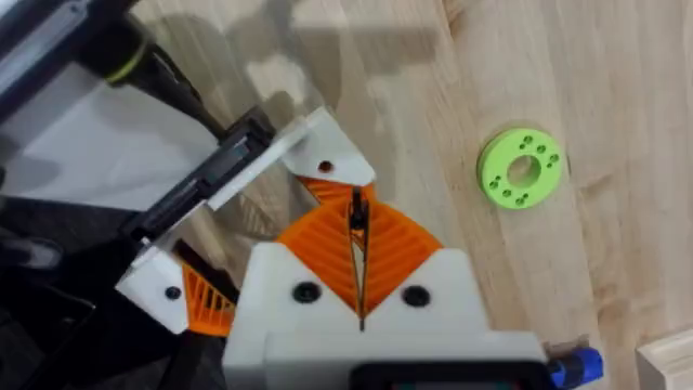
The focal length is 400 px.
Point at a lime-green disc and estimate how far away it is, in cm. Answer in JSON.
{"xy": [521, 144], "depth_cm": 41.5}
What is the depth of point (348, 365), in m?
0.099
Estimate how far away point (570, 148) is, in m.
0.439
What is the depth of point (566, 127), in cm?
43.0
